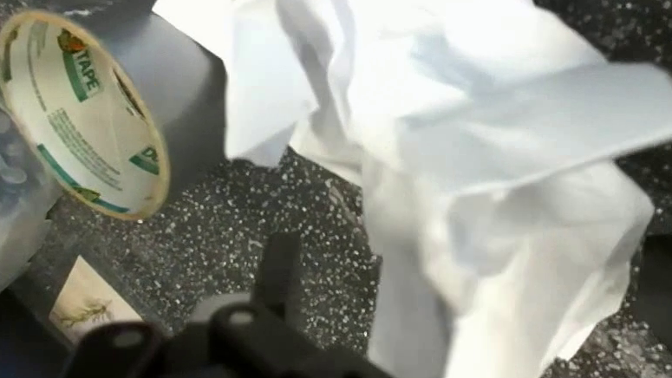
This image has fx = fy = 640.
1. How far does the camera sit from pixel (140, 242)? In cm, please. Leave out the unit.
36.1
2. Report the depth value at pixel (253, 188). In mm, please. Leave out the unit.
279
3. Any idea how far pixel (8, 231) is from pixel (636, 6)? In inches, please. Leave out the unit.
13.3
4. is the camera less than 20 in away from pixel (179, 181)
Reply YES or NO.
YES
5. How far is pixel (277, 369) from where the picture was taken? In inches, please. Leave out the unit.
3.7
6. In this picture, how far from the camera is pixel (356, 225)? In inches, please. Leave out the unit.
10.1
